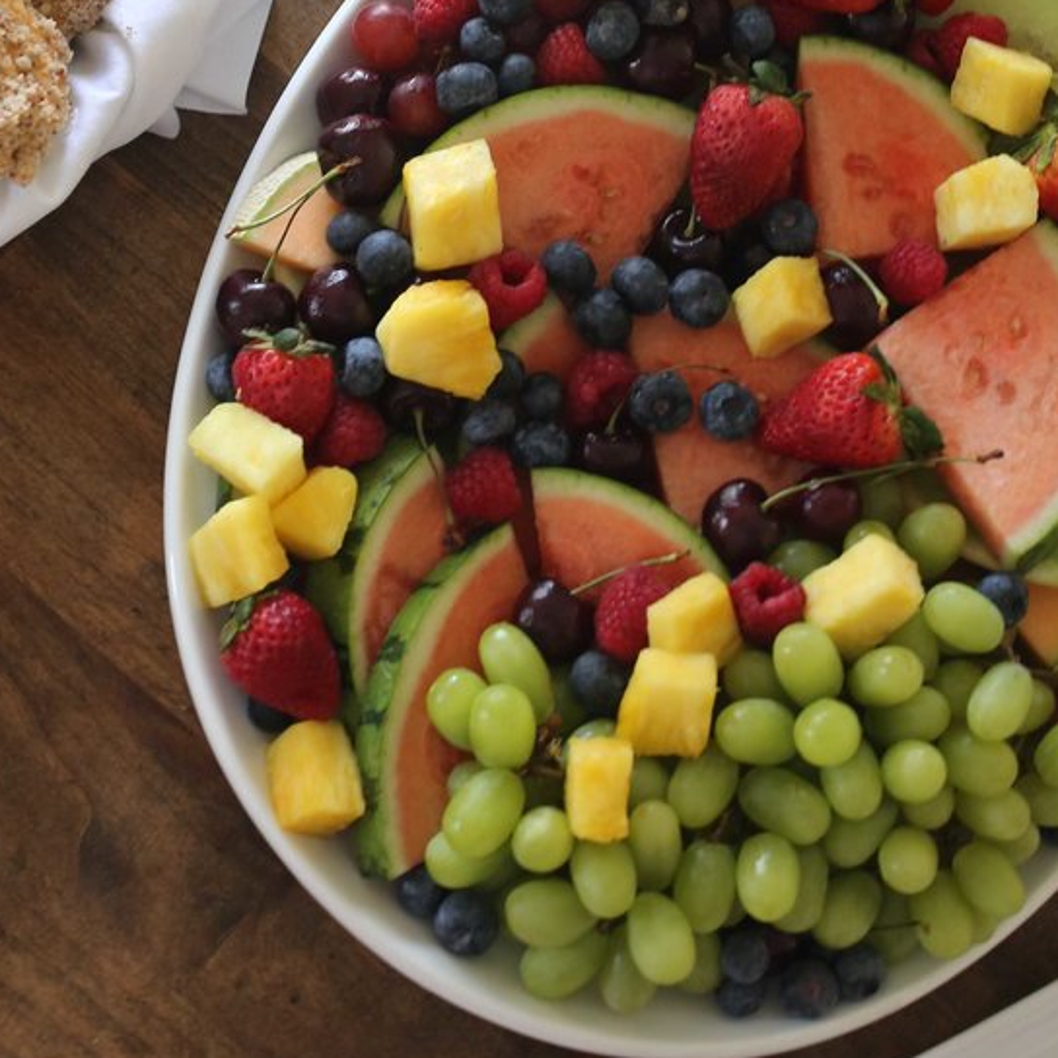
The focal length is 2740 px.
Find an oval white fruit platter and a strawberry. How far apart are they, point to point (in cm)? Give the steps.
Oval white fruit platter: at (249, 743), depth ≈ 86.8 cm
Strawberry: at (846, 417), depth ≈ 86.7 cm
Difference across the image ≈ 21.6 cm
Depth difference = 86.8 - 86.7 = 0.1 cm
Straight-line distance = √(difference across the image² + depth difference²) = √(21.6² + 0.1²) = 21.6 cm
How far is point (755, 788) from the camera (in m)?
0.858
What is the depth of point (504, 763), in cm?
84.4
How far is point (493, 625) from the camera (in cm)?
88.0
